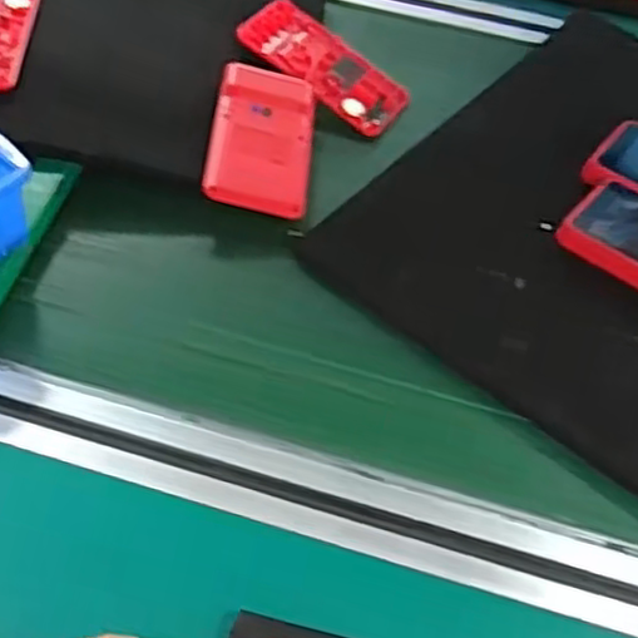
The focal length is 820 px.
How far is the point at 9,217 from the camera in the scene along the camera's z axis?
424mm

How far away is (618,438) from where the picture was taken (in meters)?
0.445

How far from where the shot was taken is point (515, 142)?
58.2cm

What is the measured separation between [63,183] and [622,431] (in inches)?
13.60

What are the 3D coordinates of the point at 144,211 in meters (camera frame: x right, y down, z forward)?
(-0.110, -0.067, 0.505)

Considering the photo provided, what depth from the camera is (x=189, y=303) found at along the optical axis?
19.08 inches

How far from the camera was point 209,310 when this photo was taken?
0.485m

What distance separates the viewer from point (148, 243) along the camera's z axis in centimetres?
49.6

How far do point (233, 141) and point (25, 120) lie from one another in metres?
0.134

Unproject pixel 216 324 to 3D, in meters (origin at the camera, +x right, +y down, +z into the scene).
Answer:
(-0.063, 0.003, 0.482)

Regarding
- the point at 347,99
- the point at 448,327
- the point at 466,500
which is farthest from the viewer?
the point at 347,99

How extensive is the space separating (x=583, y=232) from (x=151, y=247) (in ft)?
0.857

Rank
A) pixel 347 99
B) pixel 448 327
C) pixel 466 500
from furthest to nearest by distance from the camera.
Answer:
pixel 347 99, pixel 448 327, pixel 466 500

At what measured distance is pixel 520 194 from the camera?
0.552 m

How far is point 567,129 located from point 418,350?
0.728 ft

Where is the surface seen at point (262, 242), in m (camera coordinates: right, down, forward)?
(-0.037, -0.047, 0.505)

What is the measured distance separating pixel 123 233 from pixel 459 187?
8.60 inches

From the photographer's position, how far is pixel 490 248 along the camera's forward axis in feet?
1.700

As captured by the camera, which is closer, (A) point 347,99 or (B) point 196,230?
(B) point 196,230

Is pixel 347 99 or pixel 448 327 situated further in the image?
pixel 347 99

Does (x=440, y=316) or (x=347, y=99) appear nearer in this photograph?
(x=440, y=316)

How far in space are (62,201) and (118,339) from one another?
9.5cm

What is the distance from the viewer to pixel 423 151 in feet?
1.867
